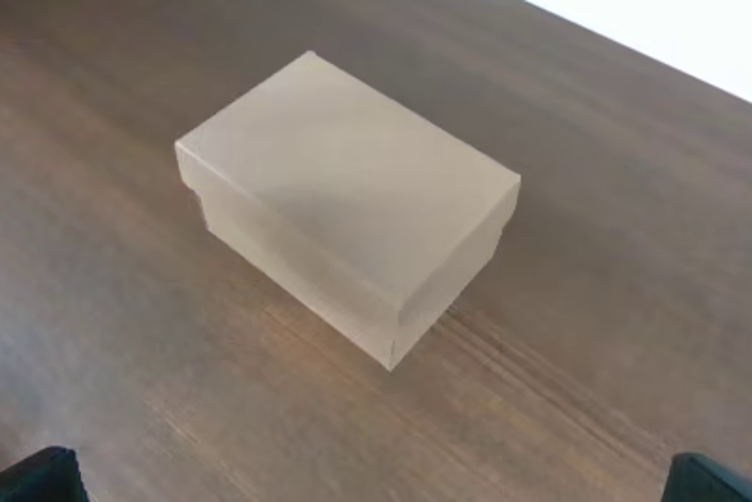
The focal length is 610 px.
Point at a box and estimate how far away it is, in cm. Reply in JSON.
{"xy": [354, 200], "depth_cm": 39.4}
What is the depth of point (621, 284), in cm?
49.0
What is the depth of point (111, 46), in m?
0.623
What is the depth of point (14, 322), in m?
0.448
